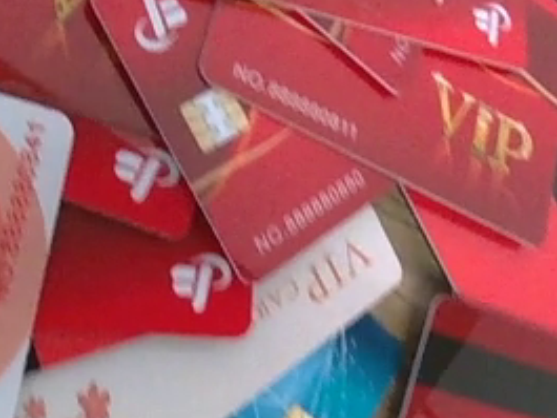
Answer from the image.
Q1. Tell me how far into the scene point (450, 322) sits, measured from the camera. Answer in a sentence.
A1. Point (450, 322) sits about 162 mm away.

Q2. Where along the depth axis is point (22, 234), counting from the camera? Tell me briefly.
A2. About 121 mm from the camera.

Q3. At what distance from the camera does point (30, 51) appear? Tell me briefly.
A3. 126 mm or so.

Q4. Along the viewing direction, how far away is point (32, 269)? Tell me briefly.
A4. Somewhere near 122 mm.

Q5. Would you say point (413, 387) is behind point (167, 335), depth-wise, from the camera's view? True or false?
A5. True.

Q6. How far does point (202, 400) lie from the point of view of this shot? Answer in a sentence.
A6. I'd say 138 mm.

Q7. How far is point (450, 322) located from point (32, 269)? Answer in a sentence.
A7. It's about 82 mm.

